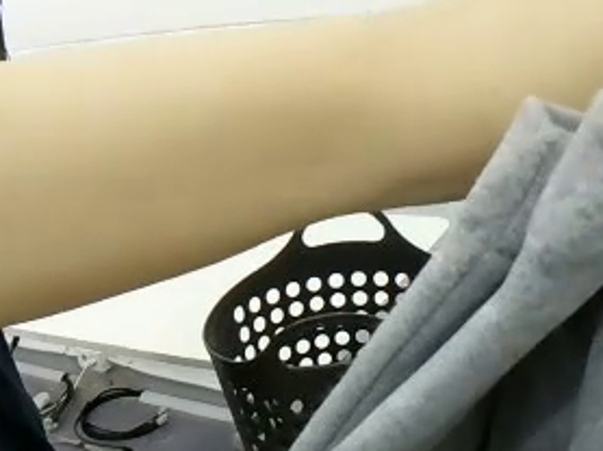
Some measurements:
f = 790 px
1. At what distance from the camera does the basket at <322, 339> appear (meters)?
0.756 meters.
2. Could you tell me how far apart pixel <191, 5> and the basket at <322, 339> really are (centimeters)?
152.0 centimeters.
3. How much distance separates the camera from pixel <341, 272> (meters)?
0.763 meters.
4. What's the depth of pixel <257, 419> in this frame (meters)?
0.605 meters.
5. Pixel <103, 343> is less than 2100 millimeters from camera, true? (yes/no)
Yes.
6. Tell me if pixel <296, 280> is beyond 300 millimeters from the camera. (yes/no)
Yes.
